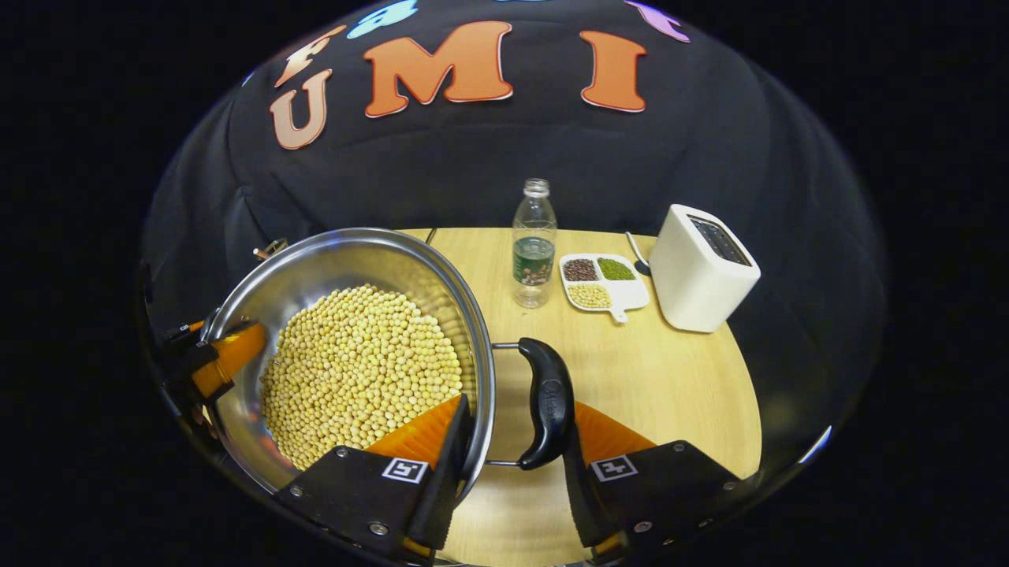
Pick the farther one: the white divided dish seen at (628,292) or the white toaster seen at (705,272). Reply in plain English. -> The farther one is the white divided dish.
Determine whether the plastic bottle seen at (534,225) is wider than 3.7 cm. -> yes
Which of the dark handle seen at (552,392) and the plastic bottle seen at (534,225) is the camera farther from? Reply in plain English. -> Farther: the plastic bottle
